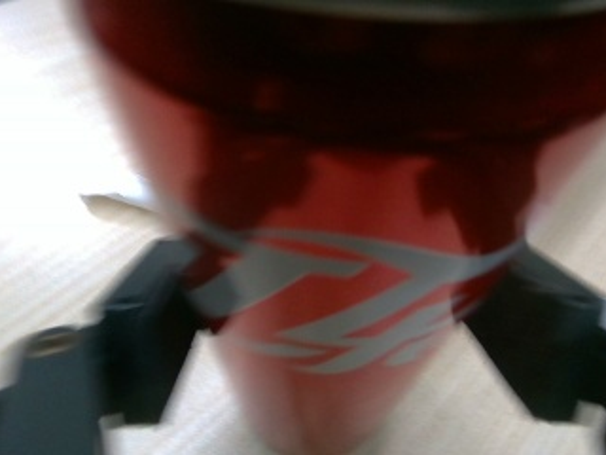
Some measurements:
(1) Which is the more faraway one, the surface at (536,306) or the surface at (8,72)?
Solution: That's the surface at (8,72).
(2) Okay, how far behind the surface at (430,412) does the surface at (106,124) sit? A rough figure will do.
Solution: I'd say 9 cm.
(3) Estimate the camera's range to the surface at (61,107). A rough figure will do.
Solution: 25 cm, roughly.
(4) How distant is the surface at (536,306) from the surface at (106,124)? A rough figure will do.
Solution: The distance is about 24 cm.
(5) what is distance of the surface at (591,264) to the camera
A rough figure will do.
Solution: That's 19 cm.
(6) distance camera the surface at (603,378)
A rough figure will do.
Solution: About 6 cm from the camera.
